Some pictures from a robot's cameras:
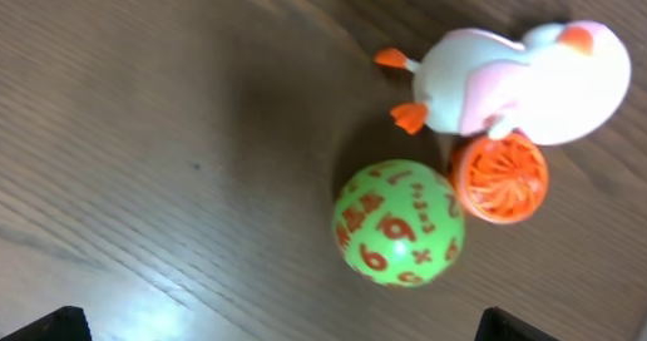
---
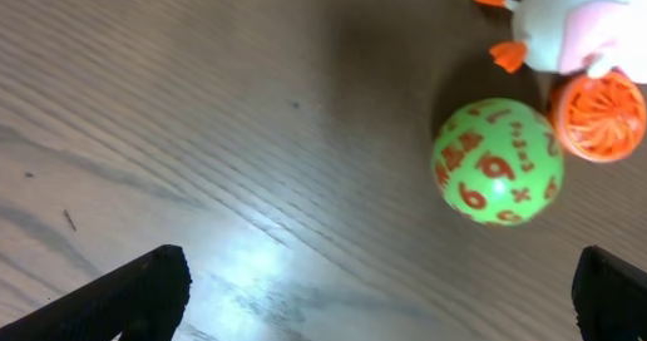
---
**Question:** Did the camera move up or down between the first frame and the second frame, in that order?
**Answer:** down

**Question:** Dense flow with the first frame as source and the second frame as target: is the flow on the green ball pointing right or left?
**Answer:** right

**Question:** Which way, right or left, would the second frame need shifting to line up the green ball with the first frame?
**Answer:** left

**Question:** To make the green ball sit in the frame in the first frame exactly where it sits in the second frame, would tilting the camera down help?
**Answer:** yes

